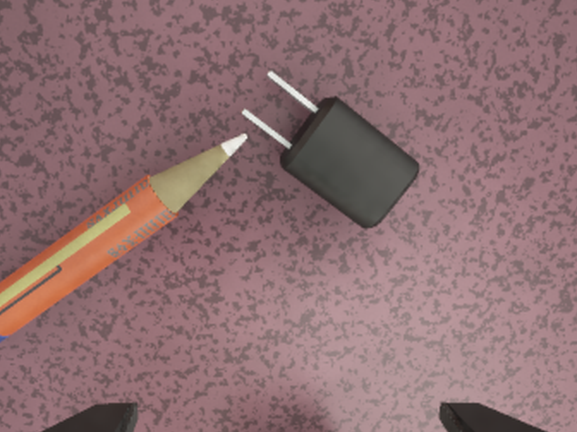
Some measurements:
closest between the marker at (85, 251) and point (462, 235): marker at (85, 251)
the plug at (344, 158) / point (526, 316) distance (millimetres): 98
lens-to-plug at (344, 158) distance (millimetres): 134
